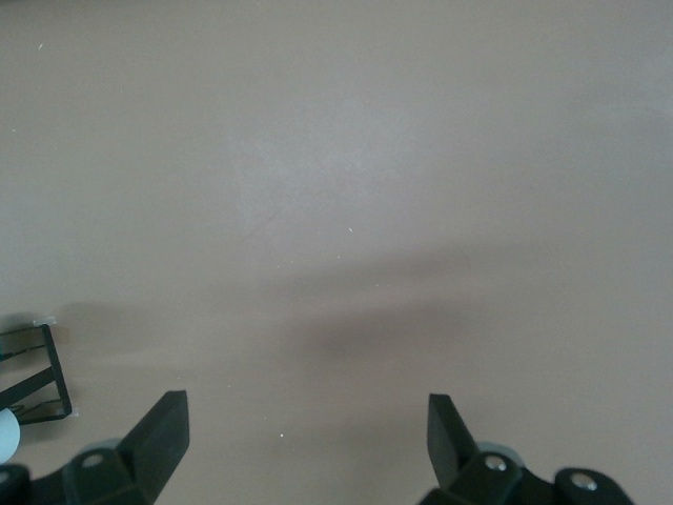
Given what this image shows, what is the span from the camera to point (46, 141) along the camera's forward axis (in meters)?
0.52

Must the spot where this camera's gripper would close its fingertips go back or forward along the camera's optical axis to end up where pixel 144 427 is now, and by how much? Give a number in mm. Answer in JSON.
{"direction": "back", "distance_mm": 41}

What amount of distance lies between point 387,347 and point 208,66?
0.43 meters

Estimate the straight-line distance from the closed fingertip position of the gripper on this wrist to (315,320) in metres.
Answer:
0.38

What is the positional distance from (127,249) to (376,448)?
433mm

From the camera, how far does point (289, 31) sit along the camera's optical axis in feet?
1.64

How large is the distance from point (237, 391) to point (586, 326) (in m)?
0.48

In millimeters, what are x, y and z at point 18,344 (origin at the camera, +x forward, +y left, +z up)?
(549, 437, -123)

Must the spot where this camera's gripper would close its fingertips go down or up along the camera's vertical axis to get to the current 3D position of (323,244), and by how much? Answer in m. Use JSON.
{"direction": "up", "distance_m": 0.072}

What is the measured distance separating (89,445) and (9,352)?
16.8 centimetres

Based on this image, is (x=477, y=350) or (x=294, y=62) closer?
(x=294, y=62)

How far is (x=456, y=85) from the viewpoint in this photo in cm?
50.4

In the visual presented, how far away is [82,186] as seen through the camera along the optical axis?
52.7cm

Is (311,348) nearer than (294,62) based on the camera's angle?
No

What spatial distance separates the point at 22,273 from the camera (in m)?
0.54

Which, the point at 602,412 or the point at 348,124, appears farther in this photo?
the point at 602,412

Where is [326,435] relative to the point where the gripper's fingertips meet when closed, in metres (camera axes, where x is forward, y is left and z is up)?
(0.397, 0.007, -0.191)

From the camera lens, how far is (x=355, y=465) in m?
0.57

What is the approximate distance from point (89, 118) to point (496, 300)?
57.7 cm

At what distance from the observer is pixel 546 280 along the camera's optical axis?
53.0 centimetres

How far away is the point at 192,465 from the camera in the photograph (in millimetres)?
570

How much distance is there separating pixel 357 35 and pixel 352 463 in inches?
22.31

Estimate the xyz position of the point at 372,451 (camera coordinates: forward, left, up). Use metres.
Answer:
(0.563, -0.047, -0.275)

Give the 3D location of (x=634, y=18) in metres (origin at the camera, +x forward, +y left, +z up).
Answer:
(0.491, -0.359, 0.287)

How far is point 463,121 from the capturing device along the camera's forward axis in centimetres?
50.9
